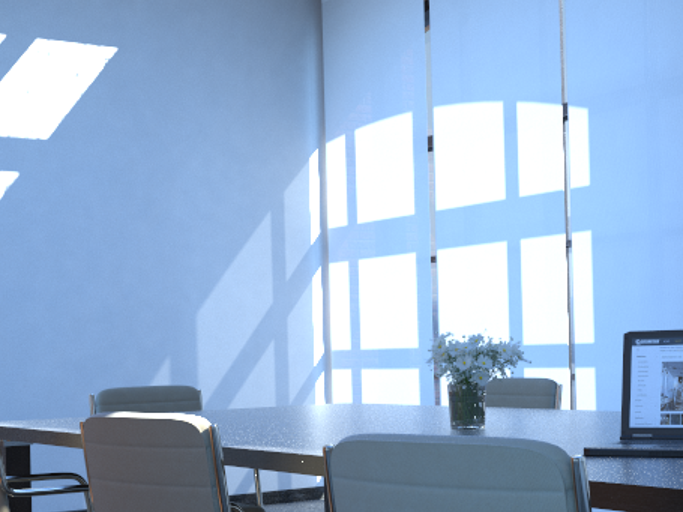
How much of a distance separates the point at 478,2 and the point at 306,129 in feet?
6.37

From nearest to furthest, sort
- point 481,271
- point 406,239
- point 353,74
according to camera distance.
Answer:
point 481,271 → point 406,239 → point 353,74

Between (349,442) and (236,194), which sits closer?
(349,442)

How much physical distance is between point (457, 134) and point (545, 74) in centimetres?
87

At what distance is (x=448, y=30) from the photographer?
8.43 metres

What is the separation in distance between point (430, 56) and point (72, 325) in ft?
10.3

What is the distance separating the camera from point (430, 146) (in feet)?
30.8

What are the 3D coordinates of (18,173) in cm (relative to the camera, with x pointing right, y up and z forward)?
(-200, 51, 849)

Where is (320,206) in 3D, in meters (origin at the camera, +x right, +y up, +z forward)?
(-0.15, 0.35, 9.67)

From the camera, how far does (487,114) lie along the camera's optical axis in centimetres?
808

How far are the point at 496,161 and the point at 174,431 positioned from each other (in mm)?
5101

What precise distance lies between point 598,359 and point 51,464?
11.6ft

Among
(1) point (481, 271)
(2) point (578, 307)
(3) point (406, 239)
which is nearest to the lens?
(2) point (578, 307)

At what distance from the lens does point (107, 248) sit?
8761 millimetres

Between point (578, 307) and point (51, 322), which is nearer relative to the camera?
point (578, 307)

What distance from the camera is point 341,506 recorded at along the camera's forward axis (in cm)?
228

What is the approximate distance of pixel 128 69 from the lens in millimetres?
8936

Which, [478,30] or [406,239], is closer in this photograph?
[478,30]

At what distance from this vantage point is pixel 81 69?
8766 mm

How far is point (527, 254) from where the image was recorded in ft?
25.4

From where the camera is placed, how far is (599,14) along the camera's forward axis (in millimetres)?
7276

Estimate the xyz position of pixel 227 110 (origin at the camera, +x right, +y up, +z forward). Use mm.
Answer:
(-778, 996, 9313)

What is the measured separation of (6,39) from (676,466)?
6716 mm
